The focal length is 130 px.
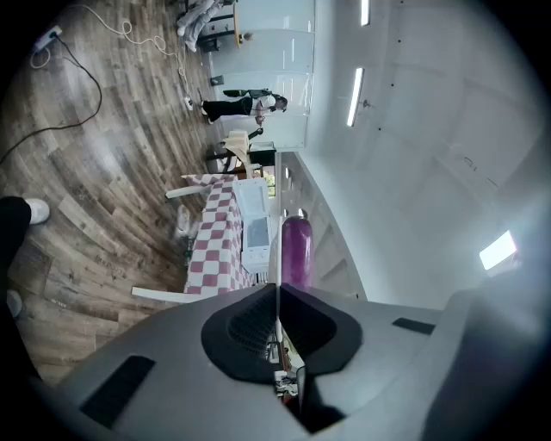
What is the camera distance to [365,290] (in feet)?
4.74

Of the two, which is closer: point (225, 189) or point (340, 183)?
point (225, 189)

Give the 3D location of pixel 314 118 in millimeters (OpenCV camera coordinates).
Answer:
(1102, -2906, 3085)

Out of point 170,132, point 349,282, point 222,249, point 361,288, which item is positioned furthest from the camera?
point 349,282

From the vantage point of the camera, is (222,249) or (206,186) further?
(206,186)

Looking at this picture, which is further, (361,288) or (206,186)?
(361,288)

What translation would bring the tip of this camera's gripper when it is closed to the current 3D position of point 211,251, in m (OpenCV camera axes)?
(-0.378, 0.130, 0.578)

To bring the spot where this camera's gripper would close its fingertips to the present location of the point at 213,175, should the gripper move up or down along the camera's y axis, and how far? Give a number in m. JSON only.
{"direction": "up", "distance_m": 0.451}

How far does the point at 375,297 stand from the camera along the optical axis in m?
1.36

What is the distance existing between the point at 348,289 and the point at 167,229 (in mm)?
5341

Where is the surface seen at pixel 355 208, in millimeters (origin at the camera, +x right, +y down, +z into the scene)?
(1584, -221, 2370)

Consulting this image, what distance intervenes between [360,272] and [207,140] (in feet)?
11.14

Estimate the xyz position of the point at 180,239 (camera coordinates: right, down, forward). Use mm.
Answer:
(-1045, 219, 1226)

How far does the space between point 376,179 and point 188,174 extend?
3.89 metres

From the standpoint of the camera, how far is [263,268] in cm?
98.7

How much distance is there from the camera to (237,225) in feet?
3.10

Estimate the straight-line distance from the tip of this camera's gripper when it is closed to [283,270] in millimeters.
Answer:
30

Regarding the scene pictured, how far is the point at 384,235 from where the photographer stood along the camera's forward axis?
6.464 feet

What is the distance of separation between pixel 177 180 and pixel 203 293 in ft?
4.35

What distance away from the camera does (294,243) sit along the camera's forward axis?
0.464ft

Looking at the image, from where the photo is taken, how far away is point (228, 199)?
3.018ft

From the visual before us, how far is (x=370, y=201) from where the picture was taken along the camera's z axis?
99.62 inches

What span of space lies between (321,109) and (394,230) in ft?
11.67

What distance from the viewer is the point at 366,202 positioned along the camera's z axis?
2.49 m

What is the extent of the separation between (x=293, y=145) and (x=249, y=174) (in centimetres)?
245.3

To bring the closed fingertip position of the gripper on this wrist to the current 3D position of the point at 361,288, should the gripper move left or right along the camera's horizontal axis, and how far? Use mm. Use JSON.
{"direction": "right", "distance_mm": 1192}

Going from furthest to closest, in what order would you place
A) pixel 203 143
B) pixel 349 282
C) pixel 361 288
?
1. pixel 349 282
2. pixel 203 143
3. pixel 361 288
